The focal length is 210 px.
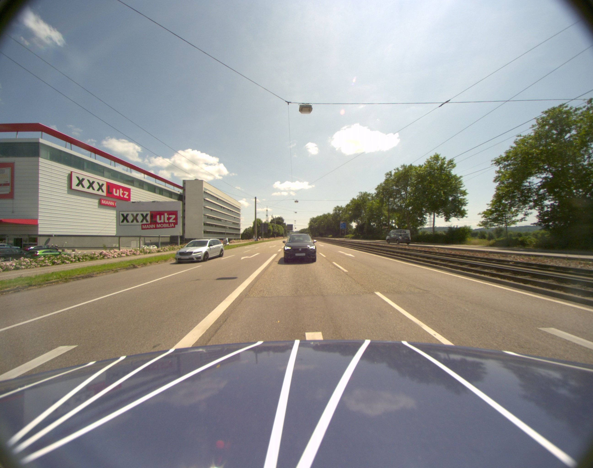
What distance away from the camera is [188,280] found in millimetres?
8083

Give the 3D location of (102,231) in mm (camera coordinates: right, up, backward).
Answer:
(-56739, 1516, -60396)

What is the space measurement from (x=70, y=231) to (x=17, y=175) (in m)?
14.6

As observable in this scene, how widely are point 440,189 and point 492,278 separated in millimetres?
35152

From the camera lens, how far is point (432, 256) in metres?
15.1

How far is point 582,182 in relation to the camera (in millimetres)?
19518

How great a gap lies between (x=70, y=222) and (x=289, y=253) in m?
69.8

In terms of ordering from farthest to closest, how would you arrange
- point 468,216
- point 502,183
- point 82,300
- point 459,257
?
point 468,216, point 502,183, point 459,257, point 82,300

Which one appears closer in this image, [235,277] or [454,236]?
[235,277]

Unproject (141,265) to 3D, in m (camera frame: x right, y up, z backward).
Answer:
(-8.77, -1.66, -11.69)

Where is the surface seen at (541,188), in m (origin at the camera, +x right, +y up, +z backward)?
(24.34, 4.80, -20.75)

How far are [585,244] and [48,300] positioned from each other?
36.5 m

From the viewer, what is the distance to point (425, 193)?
130 ft

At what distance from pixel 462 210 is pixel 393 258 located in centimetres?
3282

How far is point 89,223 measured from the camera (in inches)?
2232

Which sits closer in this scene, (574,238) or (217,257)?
(217,257)

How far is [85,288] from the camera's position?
742cm

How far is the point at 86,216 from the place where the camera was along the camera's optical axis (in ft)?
183

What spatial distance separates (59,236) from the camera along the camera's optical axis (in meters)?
49.8

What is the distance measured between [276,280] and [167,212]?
23.8 meters

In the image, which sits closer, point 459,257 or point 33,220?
point 459,257

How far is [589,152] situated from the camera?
1865 centimetres

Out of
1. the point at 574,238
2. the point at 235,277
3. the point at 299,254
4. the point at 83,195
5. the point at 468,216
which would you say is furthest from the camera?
the point at 83,195
